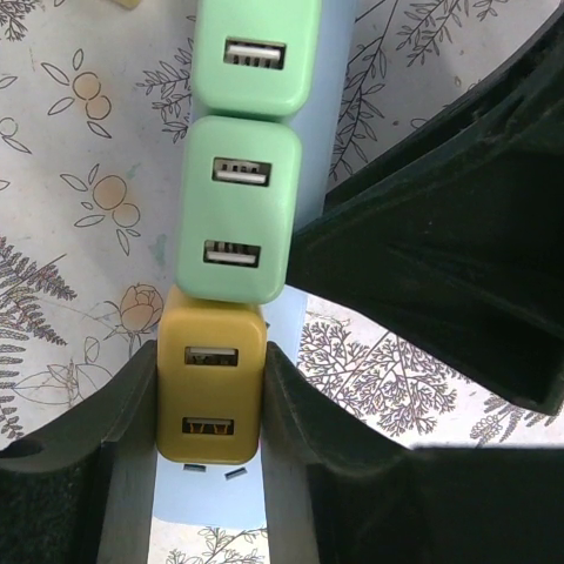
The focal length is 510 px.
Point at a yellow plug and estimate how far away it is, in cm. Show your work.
Pixel: (213, 331)
Edges: (202, 461), (215, 302)
Size in pixels = √((215 - 202)² + (461 - 302)²) = 160 px
Real size ≈ 4.0 cm
Depth = focal length × real size / size in pixels = 510 × 4.0 / 160 = 12.8 cm
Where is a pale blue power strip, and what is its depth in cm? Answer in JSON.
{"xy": [199, 498], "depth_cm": 17.7}
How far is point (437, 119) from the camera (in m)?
0.133
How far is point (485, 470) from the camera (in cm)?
3.3
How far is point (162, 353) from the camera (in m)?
0.118
